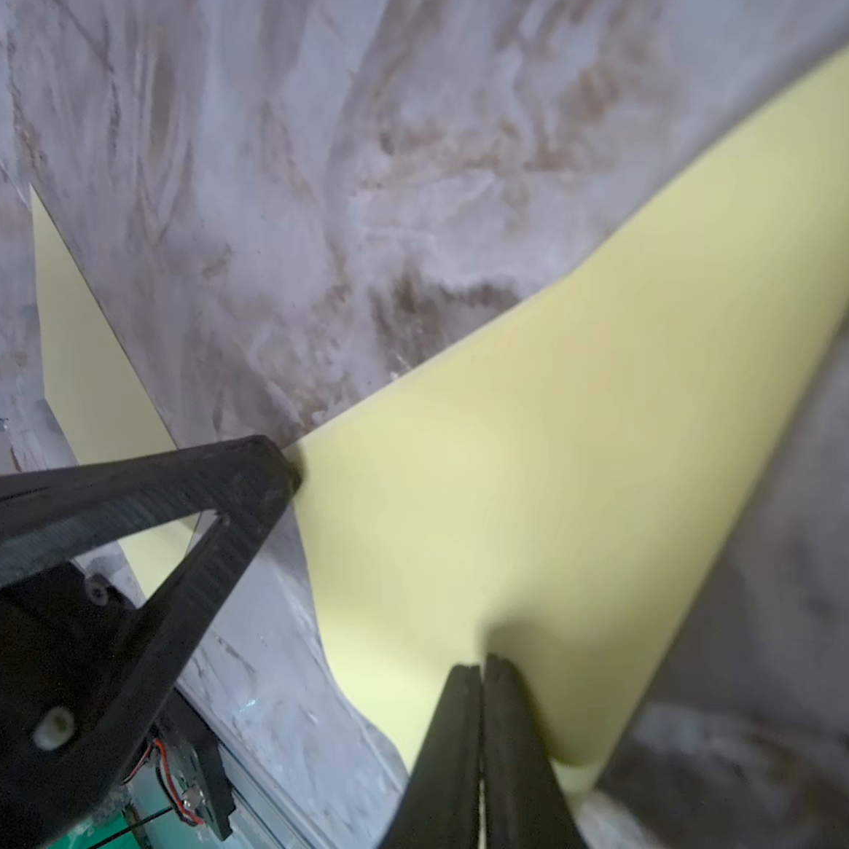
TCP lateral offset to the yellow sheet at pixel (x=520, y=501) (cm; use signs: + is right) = +0.5
